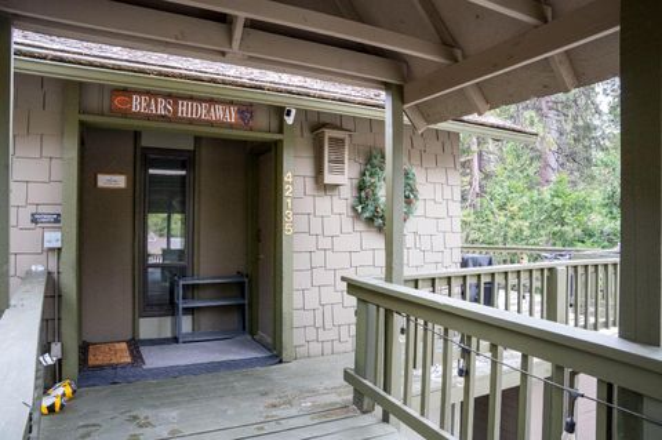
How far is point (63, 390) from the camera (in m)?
3.502
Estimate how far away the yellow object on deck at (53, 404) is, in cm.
327.1
